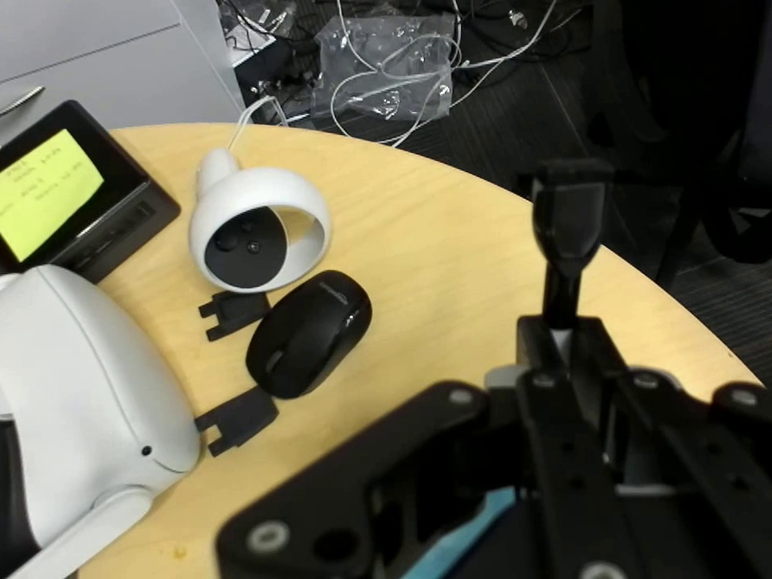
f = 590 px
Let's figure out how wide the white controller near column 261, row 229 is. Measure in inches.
About 3.6 in across.
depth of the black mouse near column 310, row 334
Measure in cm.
38.7 cm or so.
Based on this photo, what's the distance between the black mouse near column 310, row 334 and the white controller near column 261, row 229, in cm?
roughly 9.1 cm
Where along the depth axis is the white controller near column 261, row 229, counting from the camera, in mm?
It's roughly 422 mm from the lens.
